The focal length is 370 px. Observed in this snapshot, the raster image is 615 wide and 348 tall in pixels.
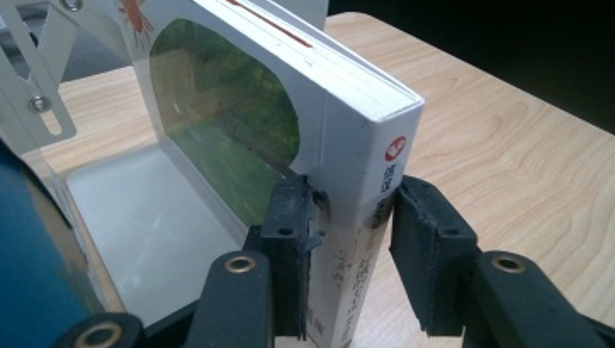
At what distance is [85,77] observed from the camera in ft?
1.056

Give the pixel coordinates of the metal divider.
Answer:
(4,75)

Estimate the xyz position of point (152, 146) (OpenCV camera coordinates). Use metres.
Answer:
(-0.106, -0.018, 0.254)

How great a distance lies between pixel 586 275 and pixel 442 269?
18.8 cm

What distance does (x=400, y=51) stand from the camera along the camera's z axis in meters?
0.393

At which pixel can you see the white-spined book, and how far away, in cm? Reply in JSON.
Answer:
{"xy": [352, 202], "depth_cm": 8.7}

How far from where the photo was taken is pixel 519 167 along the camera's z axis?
268 mm

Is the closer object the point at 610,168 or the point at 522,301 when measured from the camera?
the point at 522,301

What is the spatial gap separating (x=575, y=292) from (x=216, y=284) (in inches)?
8.37

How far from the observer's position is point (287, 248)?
0.074 meters

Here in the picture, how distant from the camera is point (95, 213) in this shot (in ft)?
0.692

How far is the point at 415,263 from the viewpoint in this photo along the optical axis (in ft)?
0.272

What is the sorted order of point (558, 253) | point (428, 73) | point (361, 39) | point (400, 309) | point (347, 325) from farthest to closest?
point (361, 39)
point (428, 73)
point (558, 253)
point (400, 309)
point (347, 325)

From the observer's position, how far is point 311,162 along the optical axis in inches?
3.68

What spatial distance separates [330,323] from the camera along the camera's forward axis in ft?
0.447

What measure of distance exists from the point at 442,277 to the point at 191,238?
0.158 meters

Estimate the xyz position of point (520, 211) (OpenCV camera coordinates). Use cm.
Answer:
(13.9, 2.4, 23.6)

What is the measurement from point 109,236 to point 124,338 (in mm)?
166

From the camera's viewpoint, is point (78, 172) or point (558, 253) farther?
point (78, 172)
